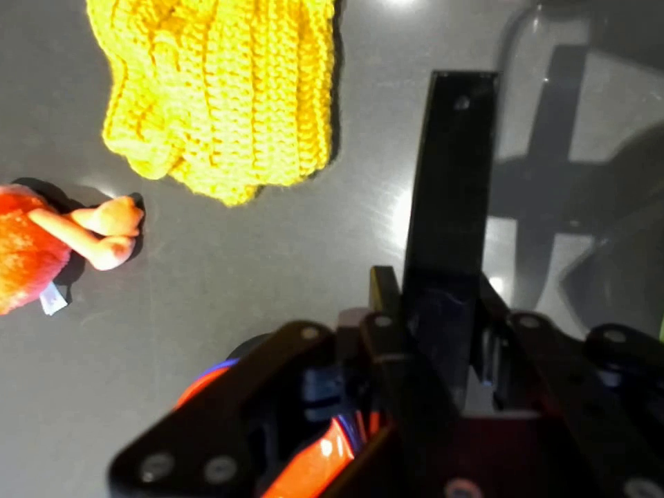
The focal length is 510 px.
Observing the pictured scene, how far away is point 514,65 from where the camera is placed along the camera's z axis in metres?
0.29

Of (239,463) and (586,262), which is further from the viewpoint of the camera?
(586,262)

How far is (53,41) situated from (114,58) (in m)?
0.09

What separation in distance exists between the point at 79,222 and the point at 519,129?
0.32 metres

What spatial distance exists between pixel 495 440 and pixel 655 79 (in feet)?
0.84

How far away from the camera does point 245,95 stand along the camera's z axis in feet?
0.98

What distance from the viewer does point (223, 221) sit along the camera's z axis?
0.37 metres

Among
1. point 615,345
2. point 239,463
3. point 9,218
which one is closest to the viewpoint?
point 239,463

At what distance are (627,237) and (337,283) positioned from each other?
177 mm

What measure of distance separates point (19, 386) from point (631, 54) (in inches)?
21.69

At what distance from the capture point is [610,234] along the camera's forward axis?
0.28 meters

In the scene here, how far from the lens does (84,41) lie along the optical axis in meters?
0.38

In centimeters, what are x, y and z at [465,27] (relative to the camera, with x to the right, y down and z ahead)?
(7.7, -12.8, 29.1)

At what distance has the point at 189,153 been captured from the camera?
32.6 centimetres

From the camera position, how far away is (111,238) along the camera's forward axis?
38.2 centimetres

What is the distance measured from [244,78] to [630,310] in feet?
0.85

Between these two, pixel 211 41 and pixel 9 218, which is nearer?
pixel 211 41

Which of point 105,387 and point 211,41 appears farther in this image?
point 105,387

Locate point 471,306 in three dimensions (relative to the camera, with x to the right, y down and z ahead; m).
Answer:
(0.039, 0.016, 0.141)

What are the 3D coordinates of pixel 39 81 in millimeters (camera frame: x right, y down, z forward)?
(-232, -133, 407)

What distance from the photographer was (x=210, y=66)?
0.983 feet

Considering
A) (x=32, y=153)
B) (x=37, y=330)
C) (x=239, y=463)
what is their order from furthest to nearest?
1. (x=37, y=330)
2. (x=32, y=153)
3. (x=239, y=463)

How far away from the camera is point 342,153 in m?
0.33
